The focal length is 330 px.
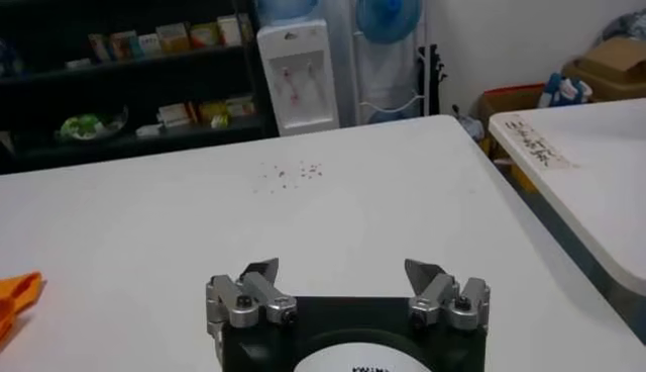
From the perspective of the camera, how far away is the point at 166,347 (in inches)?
12.87

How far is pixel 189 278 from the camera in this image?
402 mm

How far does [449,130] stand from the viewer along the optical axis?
60.7 cm

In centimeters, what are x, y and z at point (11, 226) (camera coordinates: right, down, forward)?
(-54.4, 6.8, 56.7)

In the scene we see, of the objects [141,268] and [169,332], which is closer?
[169,332]

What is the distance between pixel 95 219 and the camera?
54.4 centimetres

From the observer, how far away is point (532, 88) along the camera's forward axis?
1851 millimetres

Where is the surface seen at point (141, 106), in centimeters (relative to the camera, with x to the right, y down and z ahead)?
(-107.3, -46.7, 190.4)

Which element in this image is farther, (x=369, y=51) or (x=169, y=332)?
(x=369, y=51)

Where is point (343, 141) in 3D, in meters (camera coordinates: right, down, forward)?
(0.033, -0.089, 0.640)

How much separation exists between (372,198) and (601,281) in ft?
0.875

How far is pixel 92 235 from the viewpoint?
509 mm

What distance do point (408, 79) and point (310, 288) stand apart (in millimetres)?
1735

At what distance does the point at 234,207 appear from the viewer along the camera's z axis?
51.1cm

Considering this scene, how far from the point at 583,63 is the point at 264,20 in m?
1.618

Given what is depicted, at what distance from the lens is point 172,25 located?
1.598 m

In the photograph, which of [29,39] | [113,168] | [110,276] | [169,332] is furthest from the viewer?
[29,39]

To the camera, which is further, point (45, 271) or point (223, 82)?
point (223, 82)

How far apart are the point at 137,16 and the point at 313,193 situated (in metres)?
1.732

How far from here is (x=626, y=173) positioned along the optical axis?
0.375 meters

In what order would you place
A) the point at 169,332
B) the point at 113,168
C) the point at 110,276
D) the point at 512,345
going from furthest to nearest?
the point at 113,168, the point at 110,276, the point at 169,332, the point at 512,345

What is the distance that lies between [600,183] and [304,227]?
0.350 metres

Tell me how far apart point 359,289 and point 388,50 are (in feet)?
5.546
